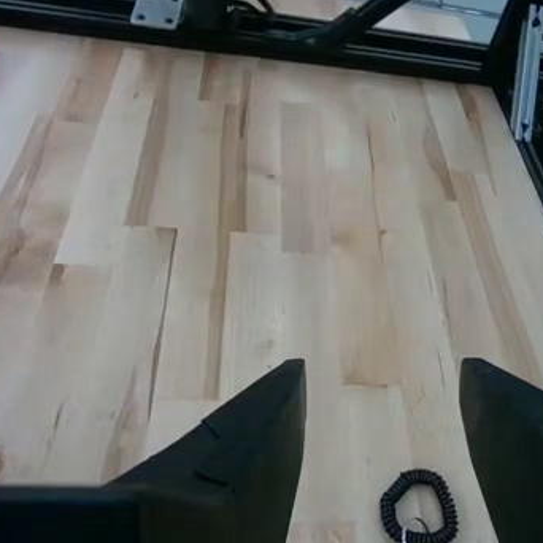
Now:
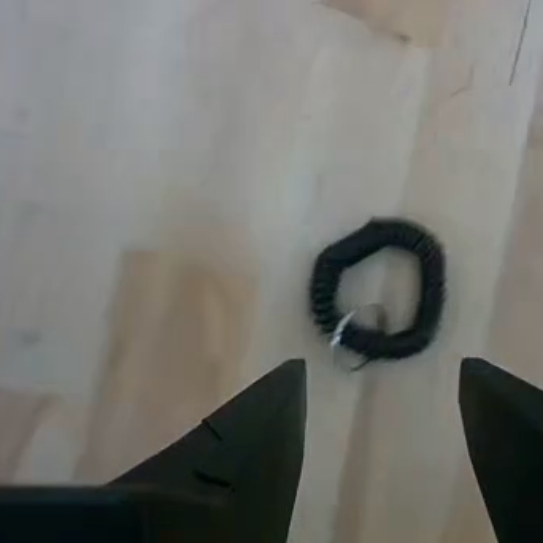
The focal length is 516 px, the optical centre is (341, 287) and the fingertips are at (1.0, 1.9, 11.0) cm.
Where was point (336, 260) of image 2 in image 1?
[389, 499]
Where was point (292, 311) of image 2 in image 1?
[376, 533]
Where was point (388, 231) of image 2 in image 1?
[411, 476]
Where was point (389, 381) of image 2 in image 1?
out of view
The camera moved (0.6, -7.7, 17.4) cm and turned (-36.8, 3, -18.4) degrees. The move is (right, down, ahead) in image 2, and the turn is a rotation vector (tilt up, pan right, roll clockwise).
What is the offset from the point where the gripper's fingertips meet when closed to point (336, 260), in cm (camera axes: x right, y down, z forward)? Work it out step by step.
Same point in image 1: (389, 499)
Lens distortion: small
Without the rotation = (389, 499) rotated by (36.8, -3, 18.4) degrees = (347, 159)
Disparity in y = 159 - 260 = -101 px
Pixels from centre = 159 - 287 = -128 px
Depth = (focal length * move down - pixels from centre * move ahead) / disparity = (516 * (-7.7) - (-128) * 17.4) / (-101) = (-3973.2 - (-2227.2)) / (-101) = -1746 / (-101) = 17.3 cm
Right of the camera = (x - centre x) * depth / focal length = (336 - 341) * 17.3 / 516 = -0.2 cm
Down from the camera = (y - centre y) * depth / focal length = (260 - 287) * 17.3 / 516 = -0.9 cm
Offset = (right, down, depth) - fingertips = (-0.2, -0.9, 17.3) - (1.0, 1.9, 11.0) = (-1.2, -2.8, 6.3) cm
Is that point where the fingertips would close? no
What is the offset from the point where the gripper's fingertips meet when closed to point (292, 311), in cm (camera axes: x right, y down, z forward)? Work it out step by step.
Same point in image 1: (376, 533)
Lens distortion: small
Without the rotation = (376, 533) rotated by (36.8, -3, 18.4) degrees = (325, 183)
Disparity in y = 183 - 311 = -128 px
Pixels from centre = 183 - 287 = -104 px
Depth = (focal length * move down - pixels from centre * move ahead) / disparity = (516 * (-7.7) - (-104) * 17.4) / (-128) = (-3973.2 - (-1809.6)) / (-128) = -2163.6 / (-128) = 16.9 cm
Right of the camera = (x - centre x) * depth / focal length = (292 - 341) * 16.9 / 516 = -1.6 cm
Down from the camera = (y - centre y) * depth / focal length = (311 - 287) * 16.9 / 516 = 0.8 cm
Offset = (right, down, depth) - fingertips = (-1.6, 0.8, 16.9) - (1.0, 1.9, 11.0) = (-2.6, -1.1, 5.9) cm
Is that point where the fingertips would close? no
